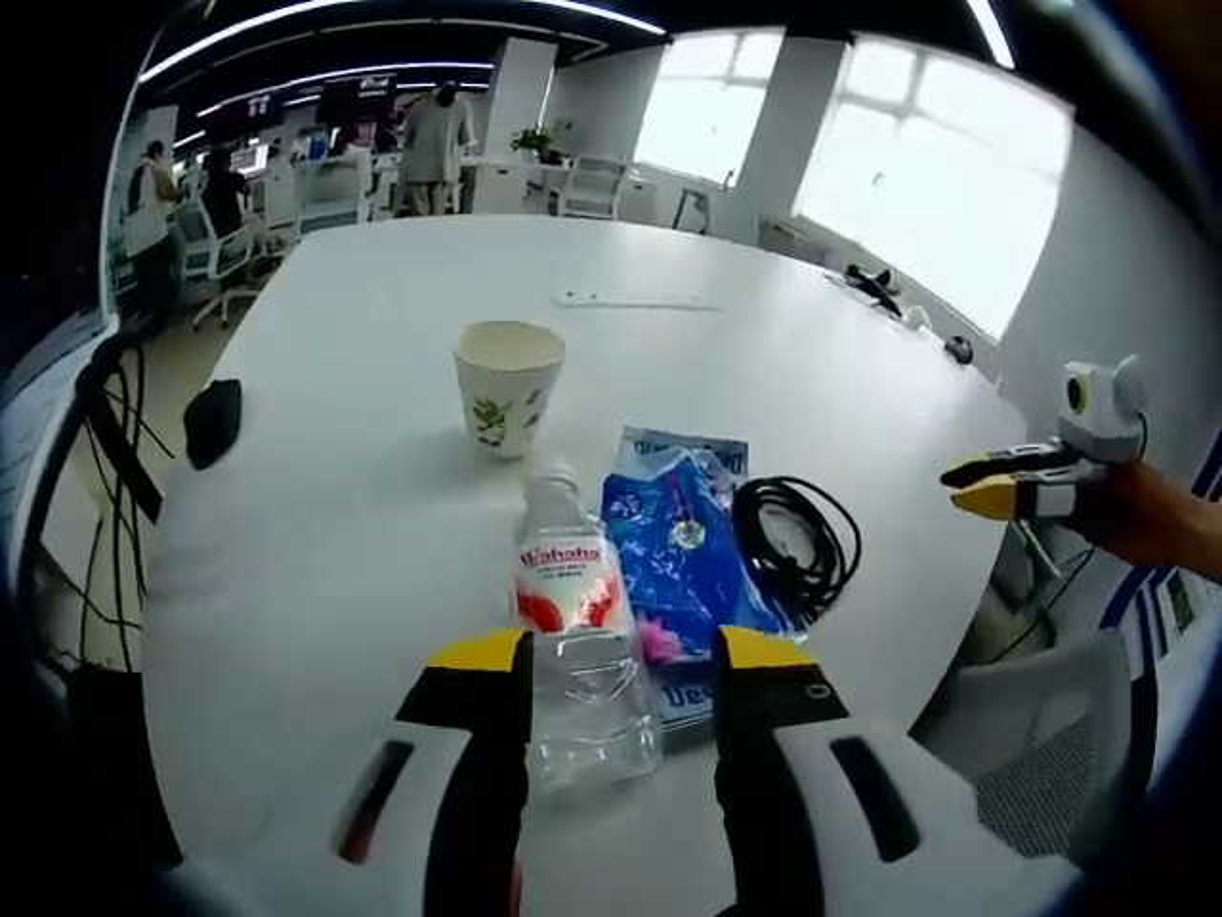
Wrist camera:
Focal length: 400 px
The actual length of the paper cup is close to 9.2cm.
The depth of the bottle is 13.9cm.
